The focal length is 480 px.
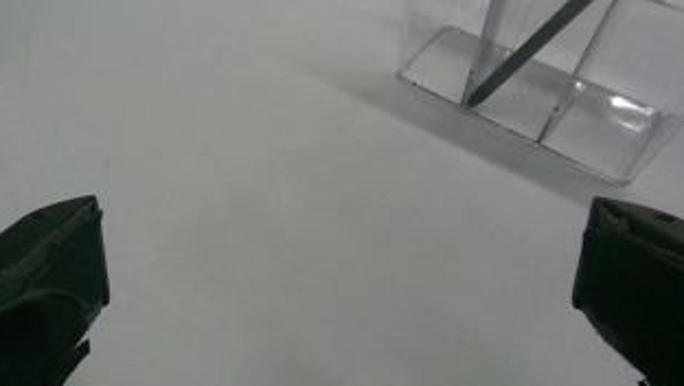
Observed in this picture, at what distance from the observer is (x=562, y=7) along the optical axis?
188 mm

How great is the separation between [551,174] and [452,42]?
78 millimetres

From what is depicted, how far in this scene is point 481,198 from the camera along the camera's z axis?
230mm

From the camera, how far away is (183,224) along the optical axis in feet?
0.722

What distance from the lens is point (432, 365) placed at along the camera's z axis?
0.615ft

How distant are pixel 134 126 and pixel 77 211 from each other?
19.7cm

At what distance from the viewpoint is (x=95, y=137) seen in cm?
25.0

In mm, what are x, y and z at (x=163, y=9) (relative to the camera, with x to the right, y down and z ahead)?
(-122, -125, 314)

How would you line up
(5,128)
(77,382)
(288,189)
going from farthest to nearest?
(5,128), (288,189), (77,382)

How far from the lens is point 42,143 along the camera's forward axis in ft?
0.810

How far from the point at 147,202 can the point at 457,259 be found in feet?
0.484

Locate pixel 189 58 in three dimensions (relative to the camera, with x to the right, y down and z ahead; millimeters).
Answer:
(-94, -83, 286)

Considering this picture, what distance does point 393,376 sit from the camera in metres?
0.185

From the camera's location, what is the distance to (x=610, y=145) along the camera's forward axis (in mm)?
221

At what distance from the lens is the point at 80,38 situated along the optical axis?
0.298 metres

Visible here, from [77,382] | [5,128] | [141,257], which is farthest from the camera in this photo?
[5,128]

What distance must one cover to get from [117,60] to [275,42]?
0.100 m

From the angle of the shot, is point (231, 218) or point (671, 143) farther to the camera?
point (671, 143)

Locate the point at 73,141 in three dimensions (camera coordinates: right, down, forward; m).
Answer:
(-0.148, -0.028, 0.248)

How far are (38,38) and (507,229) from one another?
1.019 feet

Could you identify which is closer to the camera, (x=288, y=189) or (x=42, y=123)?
(x=288, y=189)
